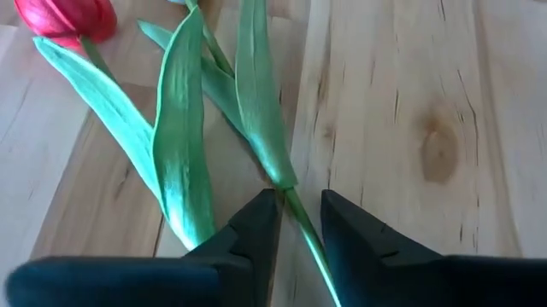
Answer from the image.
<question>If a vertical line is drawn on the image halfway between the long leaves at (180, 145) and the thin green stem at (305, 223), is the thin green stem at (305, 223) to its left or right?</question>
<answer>Right.</answer>
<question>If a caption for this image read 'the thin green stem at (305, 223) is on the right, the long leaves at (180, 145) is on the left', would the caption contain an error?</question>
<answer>No.</answer>
